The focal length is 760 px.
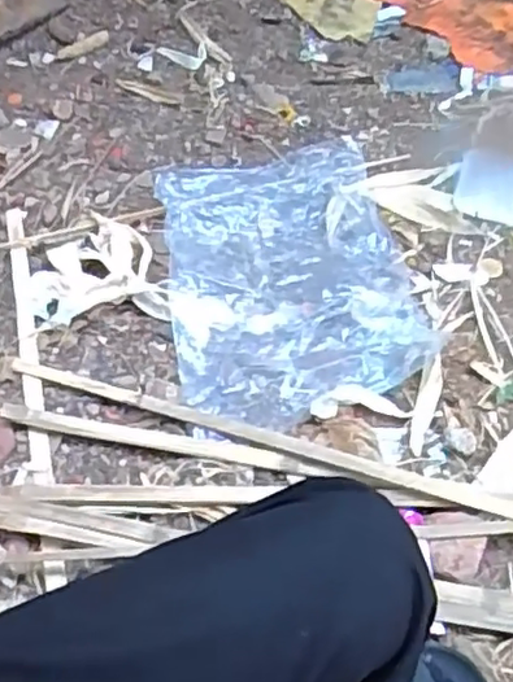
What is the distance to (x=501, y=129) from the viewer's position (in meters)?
1.359

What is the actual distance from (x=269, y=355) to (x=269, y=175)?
38.2cm

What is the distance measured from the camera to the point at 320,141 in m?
1.354

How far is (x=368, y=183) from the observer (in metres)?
1.281

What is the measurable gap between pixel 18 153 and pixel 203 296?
525 millimetres

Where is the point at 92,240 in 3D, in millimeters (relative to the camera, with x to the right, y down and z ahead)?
(-261, -161, 1210)

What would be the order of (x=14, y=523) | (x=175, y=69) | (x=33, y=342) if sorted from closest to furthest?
(x=14, y=523), (x=33, y=342), (x=175, y=69)

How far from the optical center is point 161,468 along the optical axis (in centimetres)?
97.9

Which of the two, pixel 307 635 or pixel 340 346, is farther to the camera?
pixel 340 346

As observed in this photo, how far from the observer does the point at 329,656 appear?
37.5 cm

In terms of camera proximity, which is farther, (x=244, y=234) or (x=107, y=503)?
(x=244, y=234)

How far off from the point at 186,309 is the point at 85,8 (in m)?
0.912

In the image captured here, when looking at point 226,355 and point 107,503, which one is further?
point 226,355

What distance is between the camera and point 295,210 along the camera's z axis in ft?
4.105

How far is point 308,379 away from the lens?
3.364 ft

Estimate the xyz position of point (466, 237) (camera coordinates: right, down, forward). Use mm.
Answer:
(338, -166, 1201)

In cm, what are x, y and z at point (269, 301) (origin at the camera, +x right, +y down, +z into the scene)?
(1.9, -5.9, 112.0)

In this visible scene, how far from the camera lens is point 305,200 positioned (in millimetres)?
1263

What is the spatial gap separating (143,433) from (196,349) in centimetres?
15.0

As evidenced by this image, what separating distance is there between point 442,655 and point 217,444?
0.360 meters

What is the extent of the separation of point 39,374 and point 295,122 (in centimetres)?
68.3

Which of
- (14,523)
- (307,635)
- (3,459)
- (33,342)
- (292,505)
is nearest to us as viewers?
(307,635)

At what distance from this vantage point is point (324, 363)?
1.042 m
